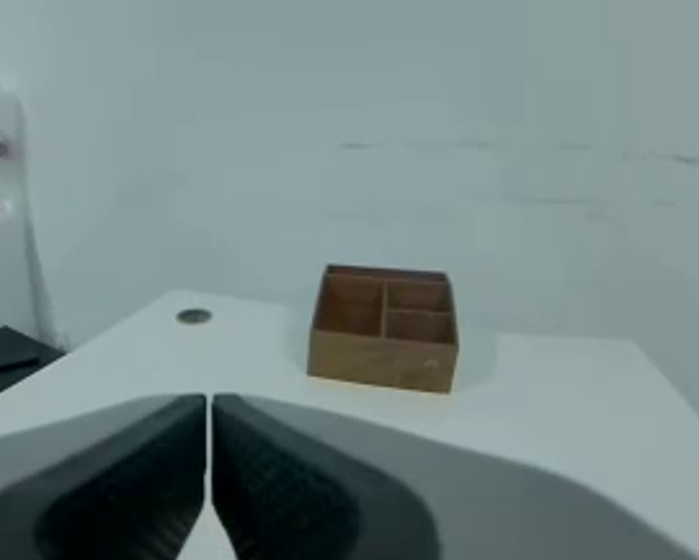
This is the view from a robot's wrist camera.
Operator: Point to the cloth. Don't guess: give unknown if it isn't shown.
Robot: unknown
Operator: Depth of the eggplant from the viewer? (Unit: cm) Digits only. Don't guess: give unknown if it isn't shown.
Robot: unknown
Operator: How far back from the lens is the small dark disc? (Unit: cm) Digits only. Don't guess: give unknown if it isn't shown.
Robot: 67.8
